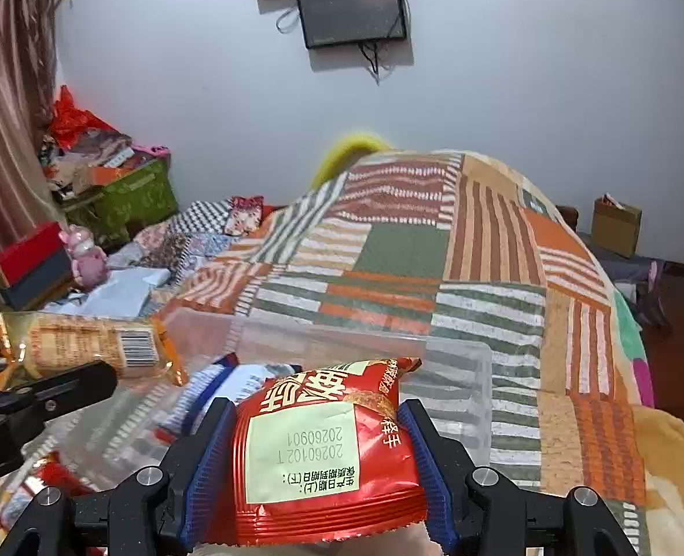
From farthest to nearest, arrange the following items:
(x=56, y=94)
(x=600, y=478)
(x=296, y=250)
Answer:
1. (x=56, y=94)
2. (x=296, y=250)
3. (x=600, y=478)

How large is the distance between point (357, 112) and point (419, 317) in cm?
125.8

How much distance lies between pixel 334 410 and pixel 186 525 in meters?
0.06

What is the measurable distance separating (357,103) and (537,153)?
77.4cm

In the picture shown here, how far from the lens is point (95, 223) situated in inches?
53.41

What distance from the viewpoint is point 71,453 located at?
211mm

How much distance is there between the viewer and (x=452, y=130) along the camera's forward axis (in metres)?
1.33

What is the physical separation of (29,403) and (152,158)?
5.929 feet

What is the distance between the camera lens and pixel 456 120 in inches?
51.35

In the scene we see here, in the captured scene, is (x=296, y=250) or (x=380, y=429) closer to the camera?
(x=380, y=429)

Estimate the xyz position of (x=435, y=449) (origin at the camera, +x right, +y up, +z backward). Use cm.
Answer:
(2.5, -4.3, -8.3)

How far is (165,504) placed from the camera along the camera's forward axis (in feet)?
0.20

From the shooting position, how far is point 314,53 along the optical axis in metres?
1.27

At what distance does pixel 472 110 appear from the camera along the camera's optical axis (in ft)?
4.15

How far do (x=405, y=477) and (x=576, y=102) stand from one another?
5.263 feet

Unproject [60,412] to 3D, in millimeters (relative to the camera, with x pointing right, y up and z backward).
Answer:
(-113, -51, -103)

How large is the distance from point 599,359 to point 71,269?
1356mm

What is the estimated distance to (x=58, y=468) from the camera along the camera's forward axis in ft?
0.58

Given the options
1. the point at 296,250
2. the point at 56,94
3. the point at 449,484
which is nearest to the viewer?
the point at 449,484

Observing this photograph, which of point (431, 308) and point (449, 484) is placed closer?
point (449, 484)

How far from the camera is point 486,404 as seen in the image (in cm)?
17.2

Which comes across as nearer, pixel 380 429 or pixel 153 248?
pixel 380 429

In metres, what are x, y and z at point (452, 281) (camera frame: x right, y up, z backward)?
(0.124, -0.002, -0.392)
